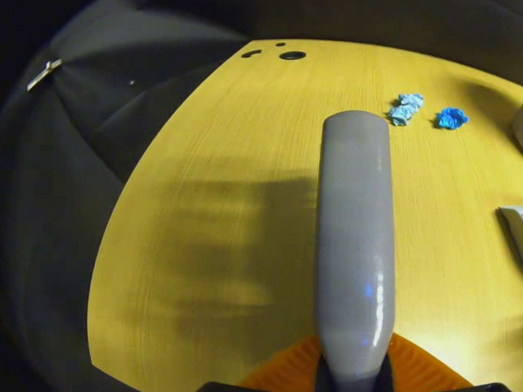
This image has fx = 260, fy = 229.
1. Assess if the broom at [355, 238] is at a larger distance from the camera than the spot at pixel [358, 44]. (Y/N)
N.
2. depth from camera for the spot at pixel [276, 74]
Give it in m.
Roughly 0.408 meters from the viewpoint.
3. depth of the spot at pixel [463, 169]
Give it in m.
Roughly 0.241 meters.
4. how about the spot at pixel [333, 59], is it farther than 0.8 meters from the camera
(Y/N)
N.
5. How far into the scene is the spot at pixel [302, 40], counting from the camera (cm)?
The camera is 50.4 centimeters from the spot at pixel [302, 40].
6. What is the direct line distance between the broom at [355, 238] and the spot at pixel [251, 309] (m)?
0.142 meters or so.
